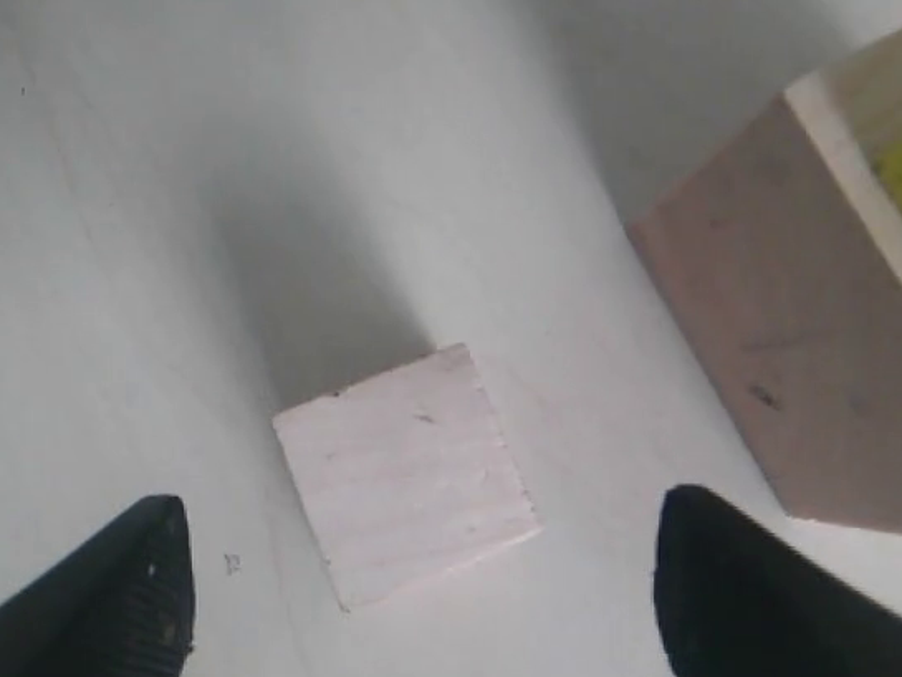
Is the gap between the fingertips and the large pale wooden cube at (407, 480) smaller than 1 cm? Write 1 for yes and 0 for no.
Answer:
0
